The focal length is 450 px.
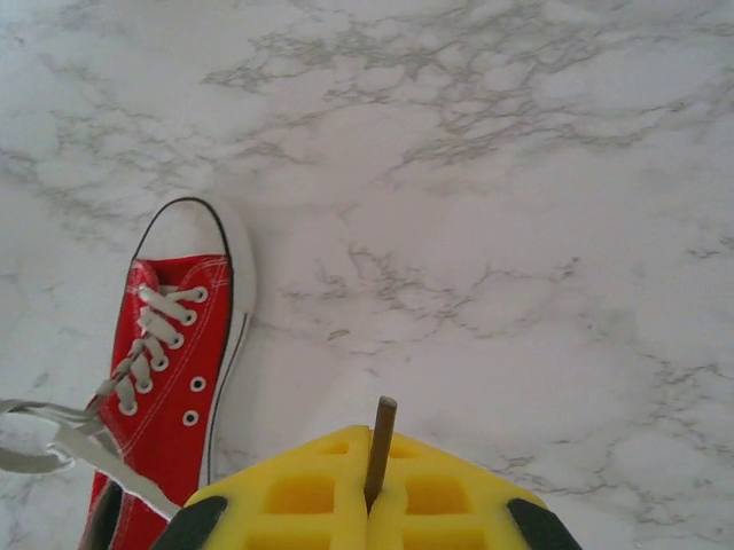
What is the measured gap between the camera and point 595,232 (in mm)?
284

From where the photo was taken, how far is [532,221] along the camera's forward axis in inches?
11.59

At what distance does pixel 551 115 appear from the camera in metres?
0.32

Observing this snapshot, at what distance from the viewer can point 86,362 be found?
12.80 inches

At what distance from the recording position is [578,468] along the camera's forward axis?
0.805ft

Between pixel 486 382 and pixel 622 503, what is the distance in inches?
3.60

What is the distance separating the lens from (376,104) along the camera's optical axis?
347mm

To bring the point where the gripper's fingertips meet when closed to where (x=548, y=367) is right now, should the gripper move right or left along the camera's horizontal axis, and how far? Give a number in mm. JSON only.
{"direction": "right", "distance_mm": 106}

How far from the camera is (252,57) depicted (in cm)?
38.8

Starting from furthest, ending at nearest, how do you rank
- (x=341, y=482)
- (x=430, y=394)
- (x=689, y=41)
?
(x=689, y=41) > (x=430, y=394) > (x=341, y=482)

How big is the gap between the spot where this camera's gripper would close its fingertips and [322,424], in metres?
0.20

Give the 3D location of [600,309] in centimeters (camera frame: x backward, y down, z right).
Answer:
(-26.9, 1.9, 14.0)

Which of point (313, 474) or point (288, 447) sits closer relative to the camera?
point (313, 474)

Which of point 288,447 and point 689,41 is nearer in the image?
point 288,447

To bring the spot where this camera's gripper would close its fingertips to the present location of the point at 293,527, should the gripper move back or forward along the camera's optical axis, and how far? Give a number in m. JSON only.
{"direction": "back", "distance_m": 0.034}

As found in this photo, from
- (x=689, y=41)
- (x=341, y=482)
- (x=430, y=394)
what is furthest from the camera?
(x=689, y=41)

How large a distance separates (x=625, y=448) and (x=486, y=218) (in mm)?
157

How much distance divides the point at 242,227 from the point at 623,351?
258 mm

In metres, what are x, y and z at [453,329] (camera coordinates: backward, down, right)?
(-0.282, 0.032, 0.054)

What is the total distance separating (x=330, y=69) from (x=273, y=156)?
0.09 meters

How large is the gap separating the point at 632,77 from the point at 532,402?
0.779 feet

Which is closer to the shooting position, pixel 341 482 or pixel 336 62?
pixel 341 482

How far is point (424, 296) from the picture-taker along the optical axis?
0.960ft

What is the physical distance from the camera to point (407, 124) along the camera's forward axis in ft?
1.10

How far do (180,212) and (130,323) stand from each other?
79 mm

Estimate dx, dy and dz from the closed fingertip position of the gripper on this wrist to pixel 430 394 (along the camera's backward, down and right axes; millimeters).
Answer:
(-180, 34, 38)

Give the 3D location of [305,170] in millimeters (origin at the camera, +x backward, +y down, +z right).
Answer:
(-341, -82, -46)
